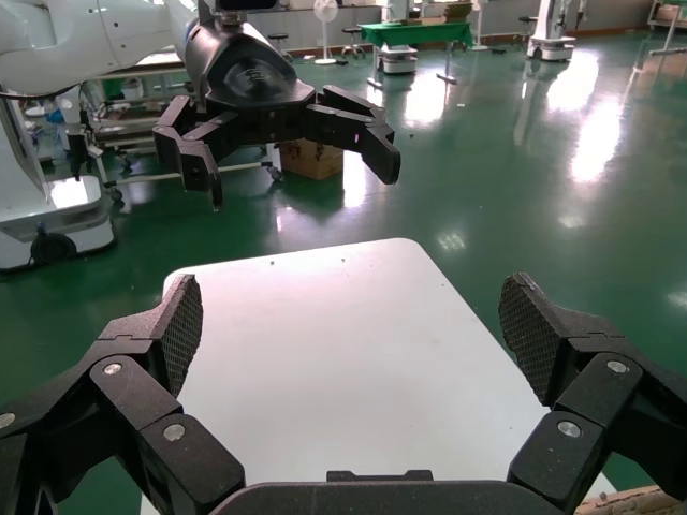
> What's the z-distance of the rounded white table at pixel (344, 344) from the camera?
0.800 m
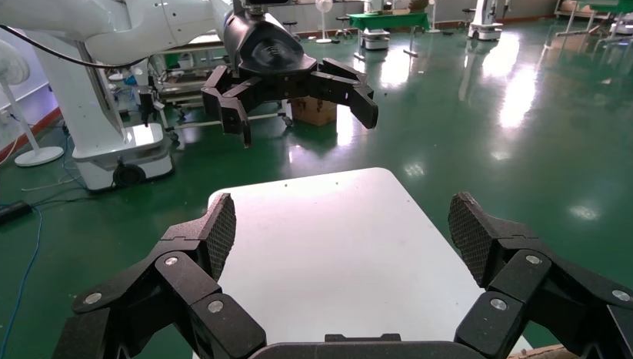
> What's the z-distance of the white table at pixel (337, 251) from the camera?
0.776 m
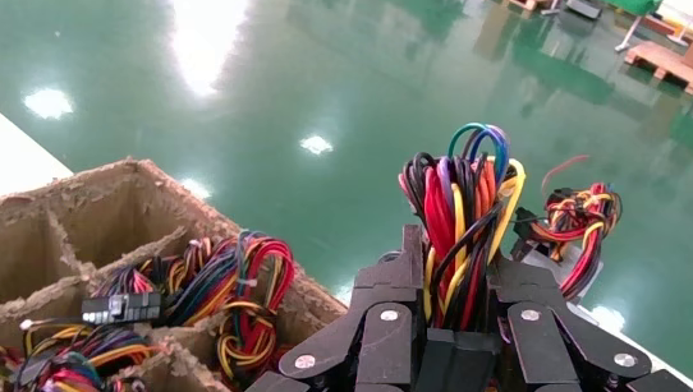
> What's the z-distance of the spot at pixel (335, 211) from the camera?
2.298 m
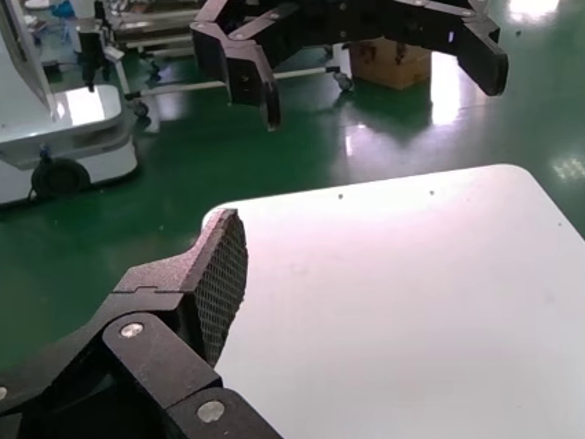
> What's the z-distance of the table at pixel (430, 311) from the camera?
0.769 m
